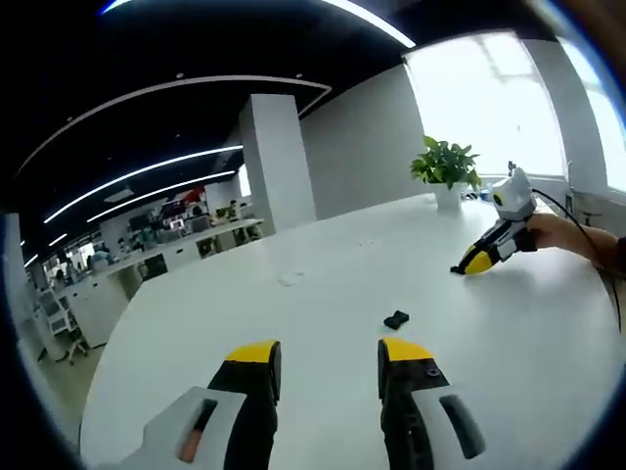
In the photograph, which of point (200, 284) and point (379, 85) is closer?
point (200, 284)

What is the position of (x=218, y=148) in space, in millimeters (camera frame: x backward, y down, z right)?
(-3761, -2123, -2260)

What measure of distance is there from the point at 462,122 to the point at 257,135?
2536mm

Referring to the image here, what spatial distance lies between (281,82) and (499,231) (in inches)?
124.55

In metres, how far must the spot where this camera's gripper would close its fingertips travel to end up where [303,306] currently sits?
0.197

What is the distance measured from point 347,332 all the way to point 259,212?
2.886 metres

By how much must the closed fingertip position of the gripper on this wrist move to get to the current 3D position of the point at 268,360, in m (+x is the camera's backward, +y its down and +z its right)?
(0.043, 0.002, -0.022)

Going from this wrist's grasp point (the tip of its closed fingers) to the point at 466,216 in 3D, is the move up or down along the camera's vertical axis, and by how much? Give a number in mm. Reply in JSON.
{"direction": "up", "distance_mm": 161}

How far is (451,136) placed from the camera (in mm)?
1744

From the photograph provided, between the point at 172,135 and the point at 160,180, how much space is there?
1.742 metres

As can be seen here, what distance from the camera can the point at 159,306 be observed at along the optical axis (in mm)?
380

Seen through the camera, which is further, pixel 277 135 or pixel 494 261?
pixel 277 135

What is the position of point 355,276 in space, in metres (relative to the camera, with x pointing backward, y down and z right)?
(-0.384, 0.058, 0.063)

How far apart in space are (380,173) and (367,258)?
7.846 ft

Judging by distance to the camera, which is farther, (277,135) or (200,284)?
(277,135)

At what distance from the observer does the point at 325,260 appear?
1.634ft

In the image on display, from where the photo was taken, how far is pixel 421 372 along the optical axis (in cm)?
6.9

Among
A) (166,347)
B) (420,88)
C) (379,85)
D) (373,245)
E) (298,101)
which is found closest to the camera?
(166,347)

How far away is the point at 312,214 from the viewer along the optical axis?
3065mm

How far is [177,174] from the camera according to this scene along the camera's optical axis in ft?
13.012

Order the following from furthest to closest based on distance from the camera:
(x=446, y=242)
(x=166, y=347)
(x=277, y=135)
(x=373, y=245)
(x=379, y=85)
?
(x=277, y=135) > (x=379, y=85) > (x=373, y=245) > (x=446, y=242) > (x=166, y=347)

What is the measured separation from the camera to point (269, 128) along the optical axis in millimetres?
2481

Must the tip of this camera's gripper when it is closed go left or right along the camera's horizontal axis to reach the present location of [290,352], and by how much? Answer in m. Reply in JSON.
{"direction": "left", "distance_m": 0.034}

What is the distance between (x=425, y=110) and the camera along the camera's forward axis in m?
1.821

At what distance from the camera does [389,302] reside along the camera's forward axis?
0.919 ft

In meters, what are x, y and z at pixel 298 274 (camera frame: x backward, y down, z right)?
(-0.445, 0.063, -0.050)

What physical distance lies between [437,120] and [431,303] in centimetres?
244.2
